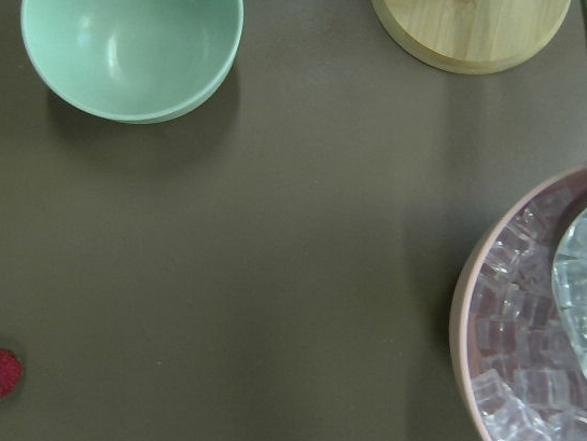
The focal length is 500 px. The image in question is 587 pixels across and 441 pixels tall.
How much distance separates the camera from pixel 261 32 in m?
0.365

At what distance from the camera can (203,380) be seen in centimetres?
33.7

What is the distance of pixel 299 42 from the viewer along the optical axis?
14.35 inches

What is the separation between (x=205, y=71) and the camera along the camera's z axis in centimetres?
34.8

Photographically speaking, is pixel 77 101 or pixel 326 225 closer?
pixel 77 101

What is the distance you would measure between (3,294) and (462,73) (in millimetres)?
359

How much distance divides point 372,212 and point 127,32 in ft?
0.707

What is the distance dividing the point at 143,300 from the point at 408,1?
281 mm

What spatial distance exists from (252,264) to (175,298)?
0.190 feet

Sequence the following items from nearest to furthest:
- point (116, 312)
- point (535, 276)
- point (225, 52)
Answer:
point (535, 276), point (225, 52), point (116, 312)

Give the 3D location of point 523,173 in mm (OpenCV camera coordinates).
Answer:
(165, -34, 357)

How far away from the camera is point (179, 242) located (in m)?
0.347

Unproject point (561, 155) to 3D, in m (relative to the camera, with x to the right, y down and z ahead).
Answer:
(0.193, -0.046, 0.359)

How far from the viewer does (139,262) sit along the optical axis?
34.5 cm

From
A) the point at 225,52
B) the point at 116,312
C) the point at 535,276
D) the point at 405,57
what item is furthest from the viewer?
the point at 405,57

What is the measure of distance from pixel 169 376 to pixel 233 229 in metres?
0.109

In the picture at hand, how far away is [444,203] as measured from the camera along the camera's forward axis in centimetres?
35.4

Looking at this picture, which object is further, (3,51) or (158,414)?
(3,51)

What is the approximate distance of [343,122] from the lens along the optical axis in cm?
35.9

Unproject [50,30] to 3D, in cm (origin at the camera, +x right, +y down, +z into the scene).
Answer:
(-15.6, -12.1, 32.0)

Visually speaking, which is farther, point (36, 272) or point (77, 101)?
point (36, 272)

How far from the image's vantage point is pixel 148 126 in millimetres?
355

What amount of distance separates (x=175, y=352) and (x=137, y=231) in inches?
3.44
